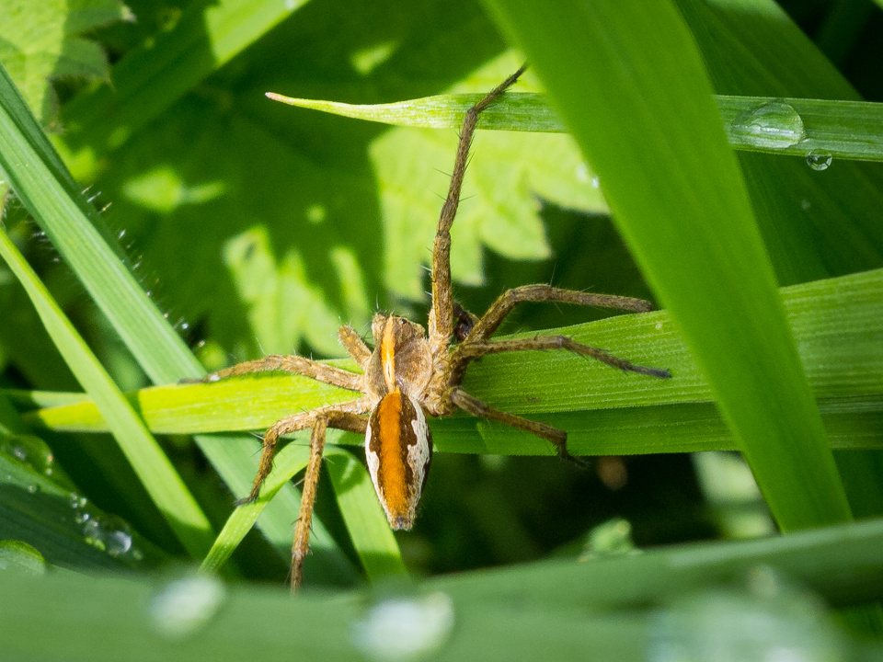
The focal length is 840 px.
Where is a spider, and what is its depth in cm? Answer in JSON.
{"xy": [418, 375], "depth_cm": 5.6}
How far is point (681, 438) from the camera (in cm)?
4.3
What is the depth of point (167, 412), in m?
0.052
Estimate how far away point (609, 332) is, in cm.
4.4
